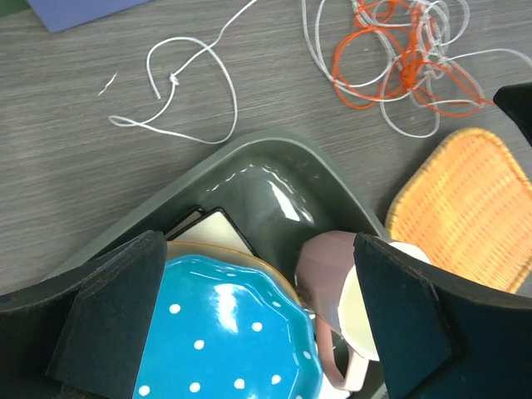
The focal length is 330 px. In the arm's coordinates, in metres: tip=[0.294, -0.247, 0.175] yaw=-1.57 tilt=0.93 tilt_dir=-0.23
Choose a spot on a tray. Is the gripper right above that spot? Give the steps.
Tray: pixel (281, 190)
Spot straight below the gripper: (217, 227)
Gap right in the image: about 0.066 m
Gap up in the image: about 0.032 m
Image right, in the arm's axes = (cos(yaw), sin(yaw)) = (cos(-1.57), sin(-1.57)) = (0.001, -1.000)
Image up, in the arm's axes = (-sin(yaw), cos(yaw)) = (1.000, 0.001)
Move = gap right * image right + gap up * image up = 0.066 * (0.001, -1.000) + 0.032 * (1.000, 0.001) = (0.032, -0.066) m
Goal = tip + move = (0.294, -0.247) + (0.032, -0.066) = (0.326, -0.313) m
Length of the move = sqrt(0.032^2 + (-0.066)^2) = 0.073 m
Lined up (within 0.02 m)? 0.073 >= 0.02, so no
